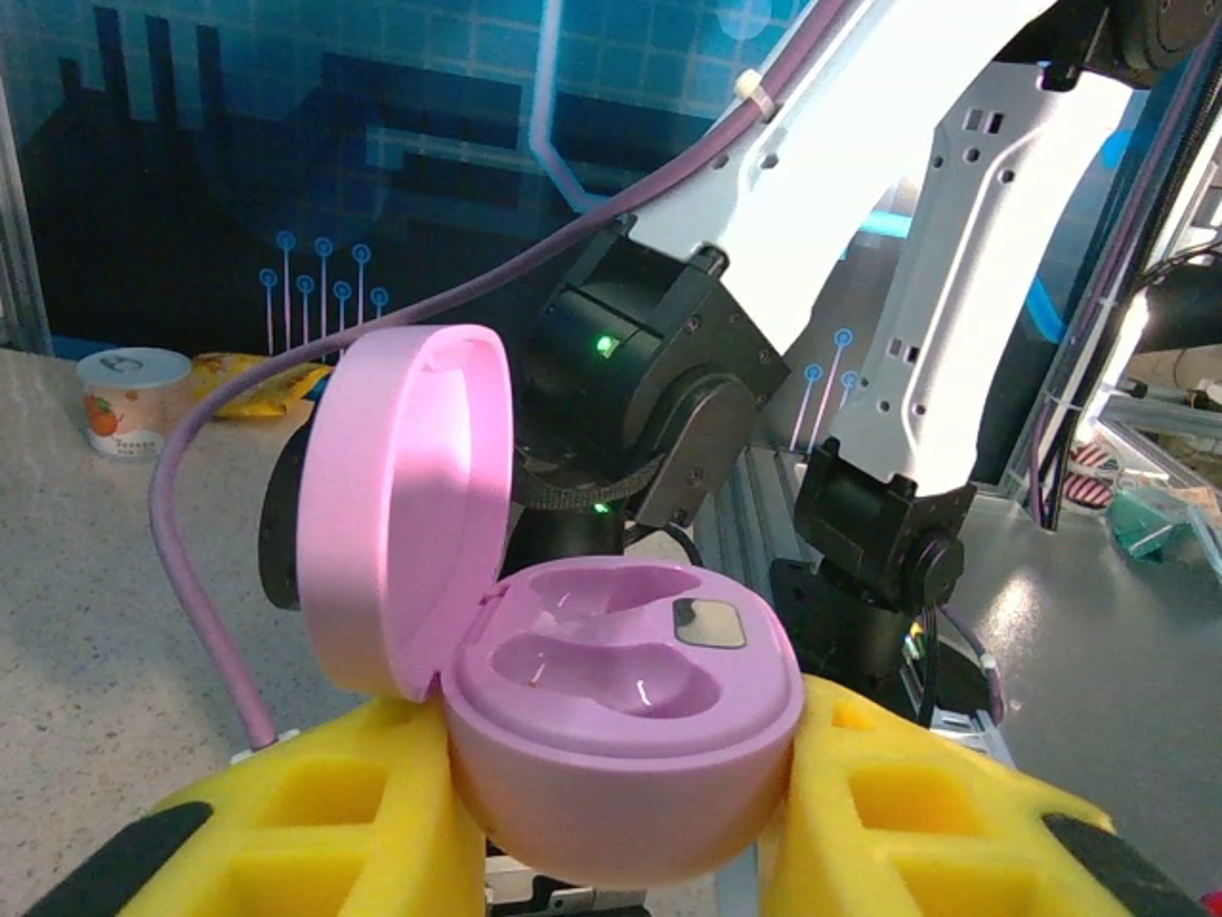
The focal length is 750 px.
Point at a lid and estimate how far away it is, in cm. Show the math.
Position in the image: (401, 558)
Edges: (388, 694), (418, 326)
Apparent size = sqrt((418 - 388)**2 + (694 - 326)**2) = 369 px
Real size ~ 3.8 cm
Depth = focal length * real size / apparent size = 750 * 3.8 / 369 = 7.7 cm
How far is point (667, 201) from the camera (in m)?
0.260
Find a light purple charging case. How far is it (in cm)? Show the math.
Position in the image: (621, 692)
Edges: (317, 412), (749, 841)
Apparent size = sqrt((749 - 317)**2 + (841 - 412)**2) = 609 px
Real size ~ 6.0 cm
Depth = focal length * real size / apparent size = 750 * 6.0 / 609 = 7.4 cm
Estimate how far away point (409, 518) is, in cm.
8.8
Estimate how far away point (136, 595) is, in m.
0.431
